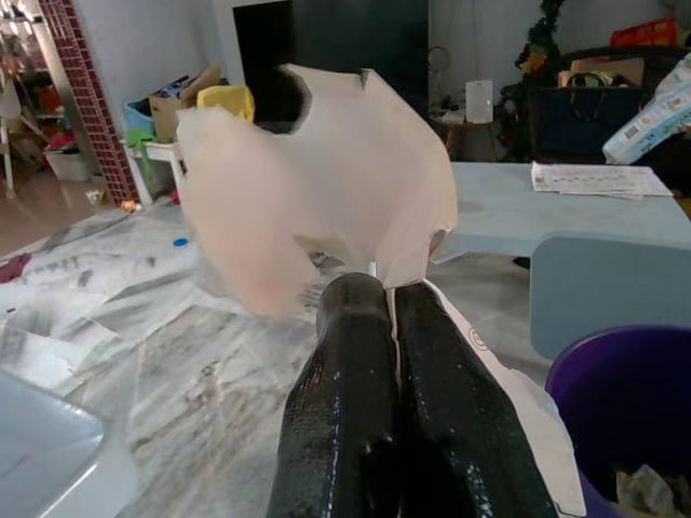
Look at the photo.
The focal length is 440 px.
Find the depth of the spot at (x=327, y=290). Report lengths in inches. 3.9 in
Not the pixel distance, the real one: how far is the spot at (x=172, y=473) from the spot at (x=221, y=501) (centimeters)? 15.6 cm
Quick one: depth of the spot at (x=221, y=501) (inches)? 37.6 in
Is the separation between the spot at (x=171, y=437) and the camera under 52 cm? no
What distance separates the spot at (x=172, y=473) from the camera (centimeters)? 102.6 cm
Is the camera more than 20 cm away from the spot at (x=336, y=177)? no
